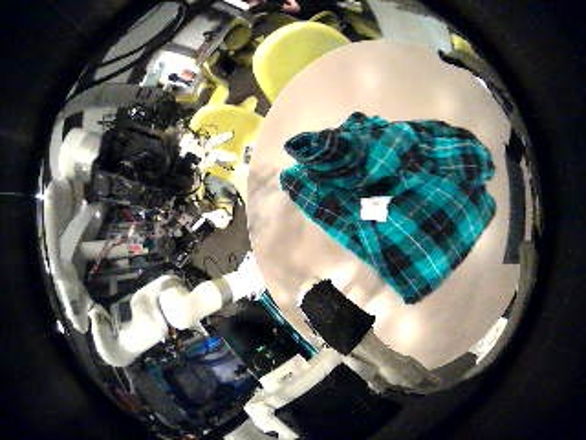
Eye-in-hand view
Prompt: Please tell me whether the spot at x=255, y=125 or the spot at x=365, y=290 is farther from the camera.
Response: the spot at x=255, y=125

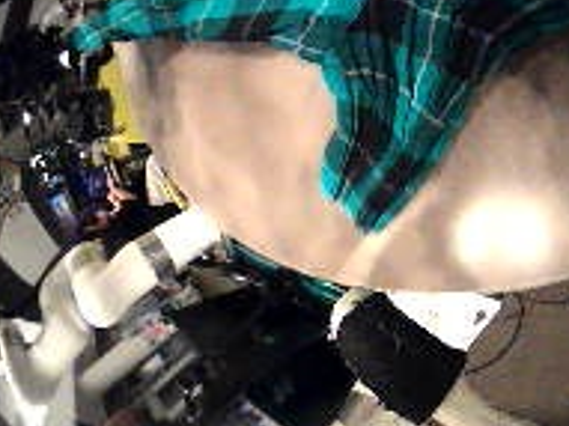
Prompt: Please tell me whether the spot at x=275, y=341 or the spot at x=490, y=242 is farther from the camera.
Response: the spot at x=275, y=341

